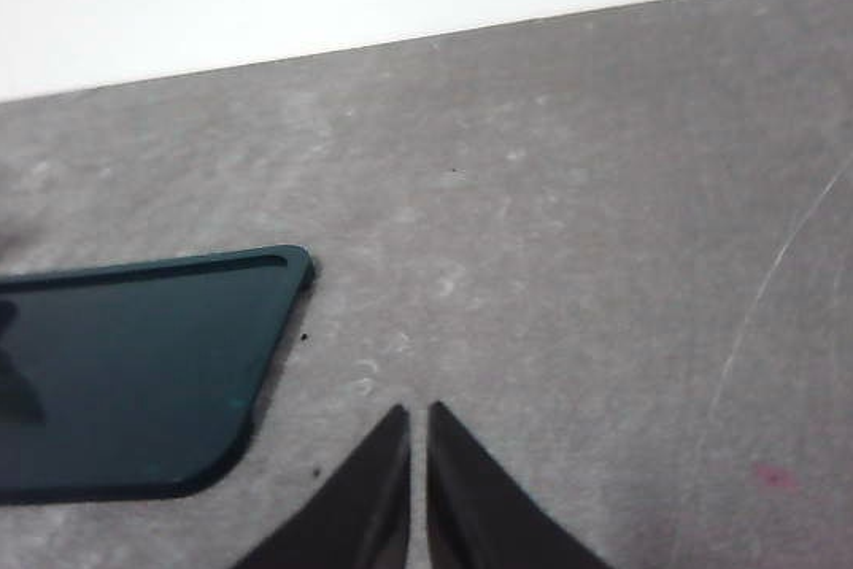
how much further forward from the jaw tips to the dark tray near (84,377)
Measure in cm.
Approx. 19.8 centimetres.
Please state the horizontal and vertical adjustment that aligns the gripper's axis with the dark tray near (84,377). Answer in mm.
The in-plane displacement from the gripper axis to the dark tray near (84,377) amounts to 159 millimetres left and 108 millimetres down.
